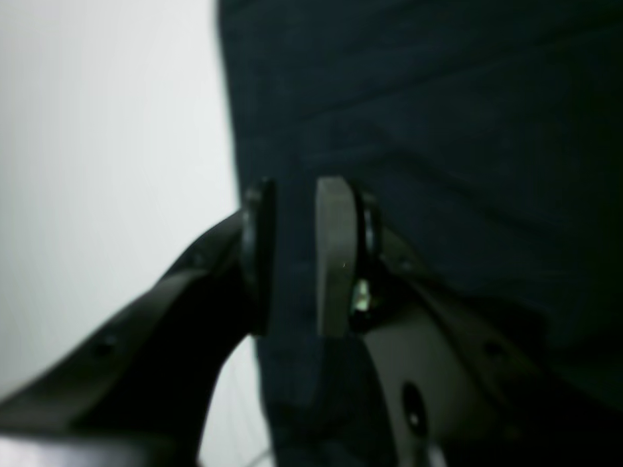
- Pixel (106,203) — depth? Reply in plain English.
- Pixel (106,203) lies at roughly 27.8 cm from the camera.
- Out of pixel (136,176) and pixel (522,268), which one is the farther away? Reply in plain English.
- Measured from the camera, the farther of pixel (136,176) and pixel (522,268) is pixel (136,176).
- Does pixel (365,77) lie beyond 13 cm of the camera?
- Yes
- Answer this for the image: pixel (197,78) closer to the camera than pixel (495,148)?
- No
- please estimate depth for pixel (148,100)
Reply in plain English.
- The distance from the camera to pixel (148,100) is 25.4 cm.
- how far between pixel (365,77) and pixel (197,78)
Reply in plain English.
- Between pixel (365,77) and pixel (197,78), the distance is 11.7 cm.
